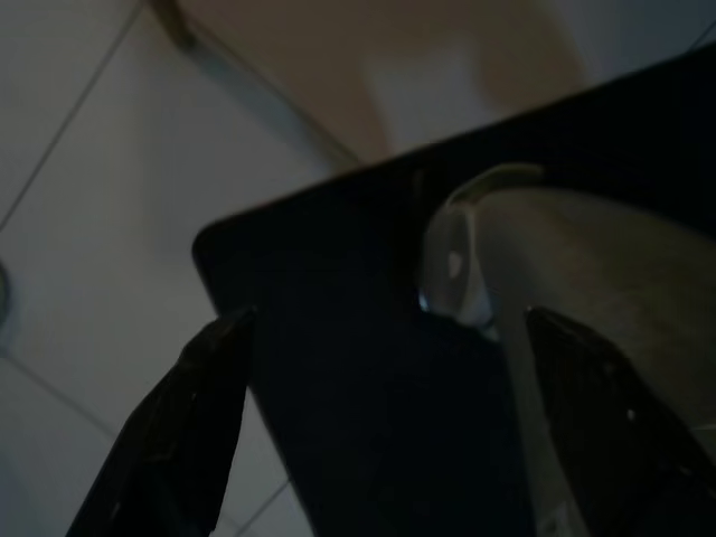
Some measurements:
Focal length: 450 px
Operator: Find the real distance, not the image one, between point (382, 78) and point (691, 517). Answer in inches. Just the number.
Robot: 23.1
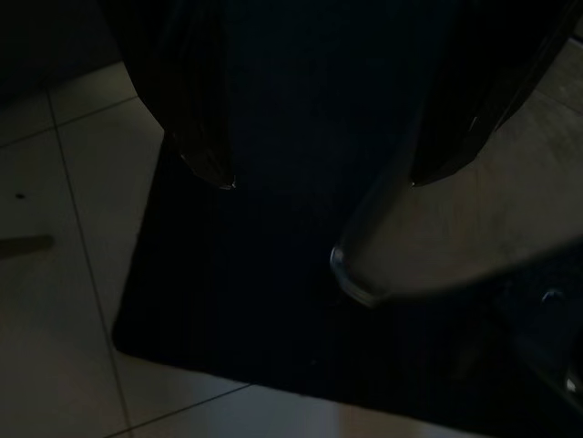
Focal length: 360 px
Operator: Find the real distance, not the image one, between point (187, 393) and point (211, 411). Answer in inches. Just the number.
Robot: 2.1
